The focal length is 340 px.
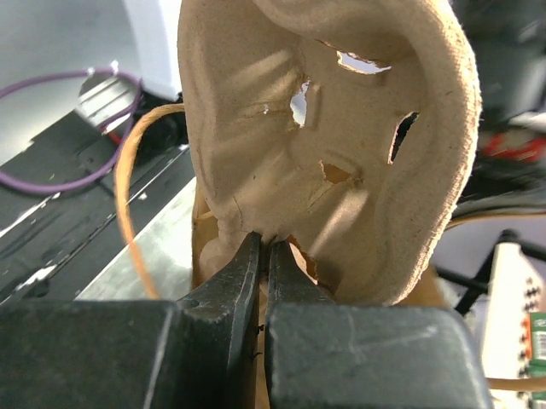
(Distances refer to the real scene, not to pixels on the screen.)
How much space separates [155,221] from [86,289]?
113 mm

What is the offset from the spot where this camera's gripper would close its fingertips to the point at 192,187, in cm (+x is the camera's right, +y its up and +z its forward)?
(-12.1, 4.0, 33.9)

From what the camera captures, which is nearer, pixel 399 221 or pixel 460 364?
pixel 460 364

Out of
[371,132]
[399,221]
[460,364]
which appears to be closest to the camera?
[460,364]

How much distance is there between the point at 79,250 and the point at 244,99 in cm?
35.6

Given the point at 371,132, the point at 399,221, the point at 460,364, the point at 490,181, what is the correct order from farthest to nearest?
the point at 490,181, the point at 371,132, the point at 399,221, the point at 460,364

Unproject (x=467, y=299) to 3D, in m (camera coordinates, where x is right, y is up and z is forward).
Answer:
(0.366, -0.189, 0.648)

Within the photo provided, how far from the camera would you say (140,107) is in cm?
38.2

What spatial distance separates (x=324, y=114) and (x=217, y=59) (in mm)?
43

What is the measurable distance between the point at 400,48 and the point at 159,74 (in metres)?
0.302

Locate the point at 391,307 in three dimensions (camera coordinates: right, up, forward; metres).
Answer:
(0.011, -0.010, 0.033)

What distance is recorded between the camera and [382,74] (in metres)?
0.100

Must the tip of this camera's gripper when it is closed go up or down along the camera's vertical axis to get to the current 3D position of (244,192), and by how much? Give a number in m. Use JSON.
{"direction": "up", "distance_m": 0.023}

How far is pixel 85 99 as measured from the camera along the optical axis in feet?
1.413

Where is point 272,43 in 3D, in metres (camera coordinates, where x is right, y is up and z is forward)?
(-0.002, 0.056, 0.117)

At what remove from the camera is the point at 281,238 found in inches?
5.27

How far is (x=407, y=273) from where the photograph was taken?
93 mm

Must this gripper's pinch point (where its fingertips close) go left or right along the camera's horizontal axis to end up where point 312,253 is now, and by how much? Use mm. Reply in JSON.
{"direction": "right", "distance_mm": 18}

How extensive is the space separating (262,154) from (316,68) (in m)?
0.041

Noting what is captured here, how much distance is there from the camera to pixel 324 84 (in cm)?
12.1

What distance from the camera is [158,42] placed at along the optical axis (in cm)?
30.8

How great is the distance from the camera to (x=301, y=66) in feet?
0.417

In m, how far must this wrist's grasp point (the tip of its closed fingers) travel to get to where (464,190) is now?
0.093

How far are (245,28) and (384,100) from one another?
5.1 cm

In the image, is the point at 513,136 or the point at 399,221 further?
the point at 513,136

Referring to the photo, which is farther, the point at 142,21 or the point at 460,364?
the point at 142,21

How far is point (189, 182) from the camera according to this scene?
48.9 centimetres
